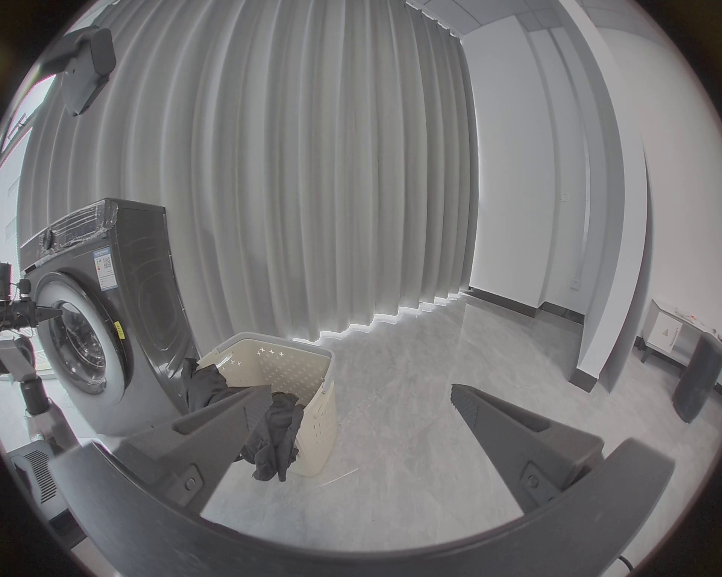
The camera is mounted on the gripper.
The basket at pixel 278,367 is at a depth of 24 in.
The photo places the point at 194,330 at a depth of 29 in.
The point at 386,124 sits 39 in from the camera.
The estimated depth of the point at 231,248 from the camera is 32 in.
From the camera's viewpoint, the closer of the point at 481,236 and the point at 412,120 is the point at 412,120.
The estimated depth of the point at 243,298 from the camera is 36 in.
